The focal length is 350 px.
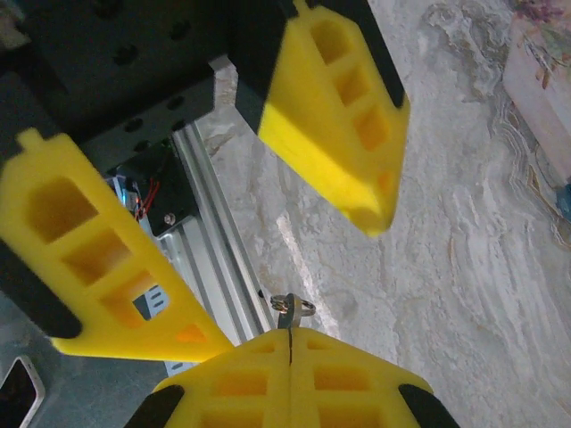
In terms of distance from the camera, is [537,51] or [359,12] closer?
[359,12]

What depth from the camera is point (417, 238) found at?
0.991 ft

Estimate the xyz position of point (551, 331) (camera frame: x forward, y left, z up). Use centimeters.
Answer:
(25.4, -19.5, -8.6)

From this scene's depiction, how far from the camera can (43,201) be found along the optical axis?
6.7 centimetres

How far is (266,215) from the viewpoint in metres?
0.372

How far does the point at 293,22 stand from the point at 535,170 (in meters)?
0.267

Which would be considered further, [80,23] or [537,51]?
[537,51]

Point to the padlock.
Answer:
(565,198)

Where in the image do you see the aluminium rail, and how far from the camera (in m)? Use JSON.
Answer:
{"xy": [210, 259], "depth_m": 0.398}

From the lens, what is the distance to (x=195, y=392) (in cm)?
6.2

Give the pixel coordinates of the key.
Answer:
(290,309)

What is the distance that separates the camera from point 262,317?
360mm

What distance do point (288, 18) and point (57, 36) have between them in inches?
2.01

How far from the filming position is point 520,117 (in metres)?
0.278

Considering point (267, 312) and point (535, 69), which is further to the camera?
point (267, 312)

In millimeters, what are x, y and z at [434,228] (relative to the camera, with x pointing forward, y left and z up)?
(297, -127, -12)

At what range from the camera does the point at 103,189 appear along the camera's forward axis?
0.069 meters

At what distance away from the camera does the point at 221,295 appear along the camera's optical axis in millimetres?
384

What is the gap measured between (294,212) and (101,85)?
0.275m

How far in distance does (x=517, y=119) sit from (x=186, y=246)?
0.354 m
